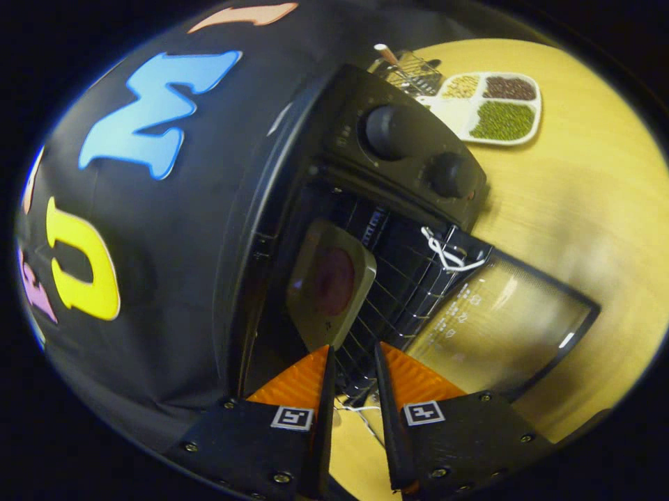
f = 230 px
1. Now determine: point 194,366 or the electric oven at 387,181, which is farther from the camera?
A) point 194,366
B) the electric oven at 387,181
A
2. Estimate the distance between the camera and point 495,242.
A) 8.7 centimetres
B) 16.5 centimetres
B
3. How far apart, point to point, are point 507,131 and the electric oven at 387,181?
A) 10.7 centimetres
B) 17.2 centimetres
C) 6.7 centimetres
B
4. Do you think point 364,88 or point 525,286 is closer to the camera?
A) point 525,286
B) point 364,88
B
5. Could you tell me how far apart point 364,88 and point 525,286 really are?
A) 10.3 centimetres
B) 20.1 centimetres
B
6. Say the depth of point 312,133.
A) 9.5 centimetres
B) 6.6 centimetres
A
7. Can you measure point 194,366 to point 312,133?
A) 30.3 centimetres
B) 66.6 centimetres
B
